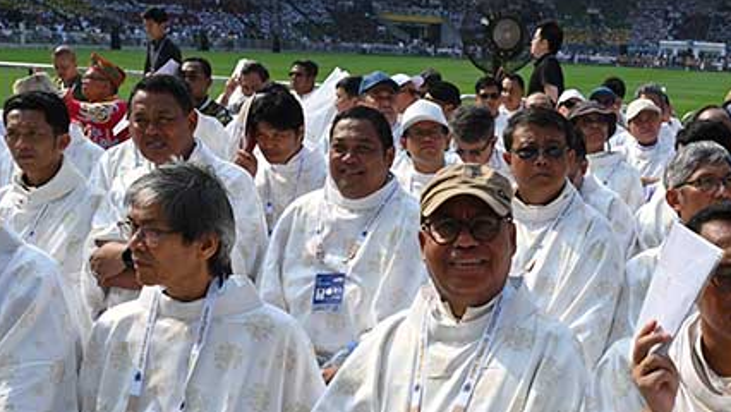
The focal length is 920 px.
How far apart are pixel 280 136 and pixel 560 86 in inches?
148

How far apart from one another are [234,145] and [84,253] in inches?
141

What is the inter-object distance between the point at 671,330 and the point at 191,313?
1.76 m

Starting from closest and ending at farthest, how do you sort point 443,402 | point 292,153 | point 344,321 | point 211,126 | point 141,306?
point 443,402 < point 141,306 < point 344,321 < point 292,153 < point 211,126

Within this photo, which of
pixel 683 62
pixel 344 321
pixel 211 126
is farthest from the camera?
pixel 683 62

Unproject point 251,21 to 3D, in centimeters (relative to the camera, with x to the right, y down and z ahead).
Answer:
(-603, -1002, 5267)

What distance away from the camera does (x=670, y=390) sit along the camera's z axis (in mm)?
2345

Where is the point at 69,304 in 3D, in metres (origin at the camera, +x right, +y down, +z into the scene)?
(-1.08, 0.37, 3.62)

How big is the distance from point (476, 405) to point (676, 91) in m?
31.2

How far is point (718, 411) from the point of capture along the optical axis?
2.54m

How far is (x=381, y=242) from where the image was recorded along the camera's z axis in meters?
5.20

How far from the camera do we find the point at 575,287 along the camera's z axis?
16.2ft

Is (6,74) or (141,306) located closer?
(141,306)

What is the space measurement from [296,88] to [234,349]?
8722 mm

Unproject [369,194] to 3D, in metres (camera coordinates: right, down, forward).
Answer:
(0.03, -0.06, 5.32)

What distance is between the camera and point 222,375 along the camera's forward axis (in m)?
3.30

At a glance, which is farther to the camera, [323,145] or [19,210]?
[323,145]

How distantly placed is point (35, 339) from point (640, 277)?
3095 mm

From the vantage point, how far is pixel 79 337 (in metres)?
3.63

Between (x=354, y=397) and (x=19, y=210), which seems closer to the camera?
(x=354, y=397)

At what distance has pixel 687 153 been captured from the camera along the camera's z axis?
472 centimetres

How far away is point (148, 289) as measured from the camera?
11.6 feet

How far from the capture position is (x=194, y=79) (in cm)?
984
